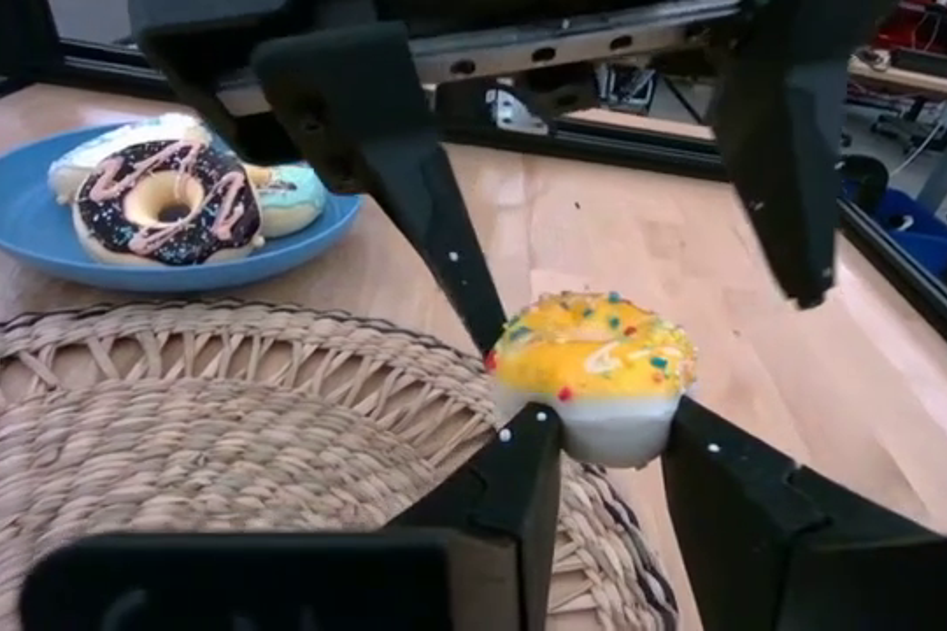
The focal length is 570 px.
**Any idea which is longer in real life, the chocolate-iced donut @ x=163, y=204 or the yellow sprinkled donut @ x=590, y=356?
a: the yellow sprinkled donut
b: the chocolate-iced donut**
b

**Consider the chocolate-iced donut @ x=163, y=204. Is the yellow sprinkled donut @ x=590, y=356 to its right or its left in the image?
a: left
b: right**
b

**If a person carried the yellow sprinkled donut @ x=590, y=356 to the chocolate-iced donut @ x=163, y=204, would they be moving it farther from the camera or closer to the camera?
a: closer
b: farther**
b

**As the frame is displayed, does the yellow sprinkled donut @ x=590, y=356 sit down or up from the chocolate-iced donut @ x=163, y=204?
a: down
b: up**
a

